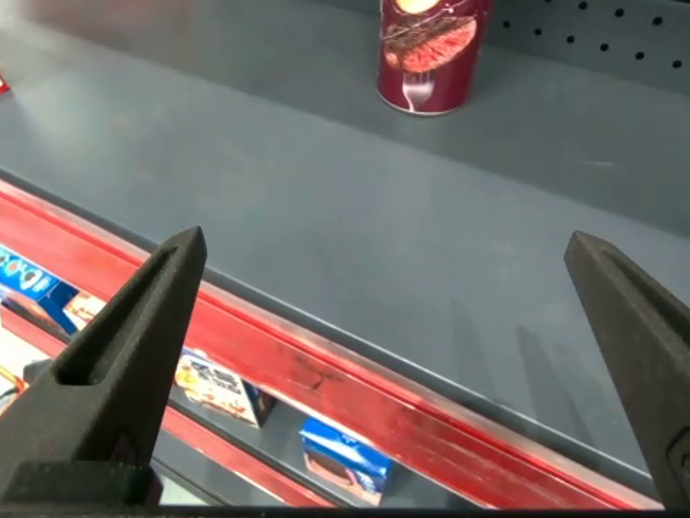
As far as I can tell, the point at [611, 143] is 296 millimeters from the camera.
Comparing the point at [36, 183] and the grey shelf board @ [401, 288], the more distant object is the point at [36, 183].
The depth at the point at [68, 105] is 317 millimeters.
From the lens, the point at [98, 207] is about 259 millimeters away.
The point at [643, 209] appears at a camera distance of 263 millimeters.
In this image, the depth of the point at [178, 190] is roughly 268 millimeters.
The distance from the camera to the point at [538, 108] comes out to 316 millimeters.
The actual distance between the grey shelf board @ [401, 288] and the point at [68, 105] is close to 257 millimeters.
